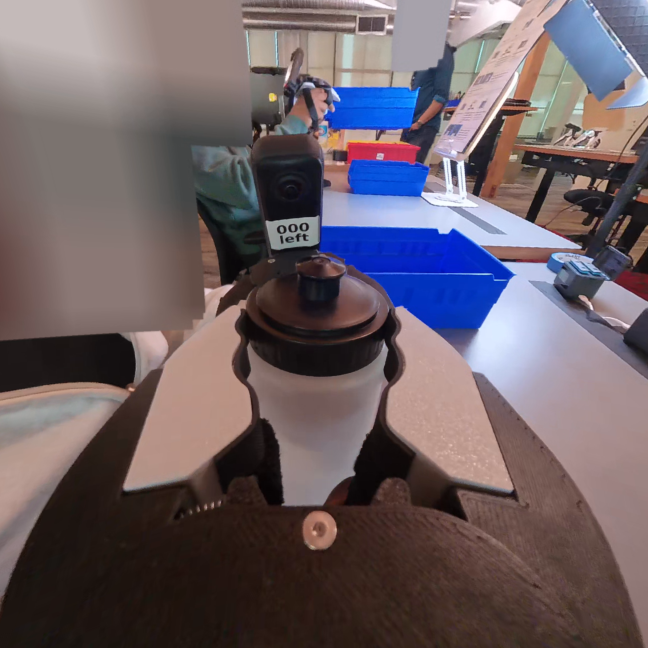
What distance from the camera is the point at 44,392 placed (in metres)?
0.169

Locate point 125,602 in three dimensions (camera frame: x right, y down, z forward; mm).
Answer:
(-29, 40, 41)

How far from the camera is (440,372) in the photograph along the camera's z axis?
0.091m

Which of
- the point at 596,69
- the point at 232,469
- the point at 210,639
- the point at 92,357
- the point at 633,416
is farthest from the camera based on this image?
the point at 596,69

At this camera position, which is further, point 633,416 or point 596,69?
point 596,69

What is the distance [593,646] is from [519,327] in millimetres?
535

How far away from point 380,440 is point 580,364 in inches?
19.42

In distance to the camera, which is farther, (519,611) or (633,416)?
(633,416)

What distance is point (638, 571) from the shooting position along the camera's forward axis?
0.222 m

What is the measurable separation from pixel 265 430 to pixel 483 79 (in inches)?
50.74

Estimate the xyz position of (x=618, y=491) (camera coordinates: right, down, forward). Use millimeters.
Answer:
(270, 154, 273)

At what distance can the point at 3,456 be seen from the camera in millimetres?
157

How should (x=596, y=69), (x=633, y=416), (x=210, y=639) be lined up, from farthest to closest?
(x=596, y=69), (x=633, y=416), (x=210, y=639)

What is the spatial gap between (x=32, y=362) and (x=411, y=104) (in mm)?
1564

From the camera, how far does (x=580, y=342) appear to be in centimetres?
46.5

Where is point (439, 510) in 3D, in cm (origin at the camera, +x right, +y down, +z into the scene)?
(2.5, 4.1, 6.4)

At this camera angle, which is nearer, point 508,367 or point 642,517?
point 642,517

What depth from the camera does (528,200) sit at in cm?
405.7

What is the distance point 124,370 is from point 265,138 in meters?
0.220

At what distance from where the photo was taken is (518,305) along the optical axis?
0.551m

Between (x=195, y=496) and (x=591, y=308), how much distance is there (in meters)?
0.692

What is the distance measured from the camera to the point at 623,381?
394mm

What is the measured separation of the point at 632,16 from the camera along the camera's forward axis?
1.745 feet
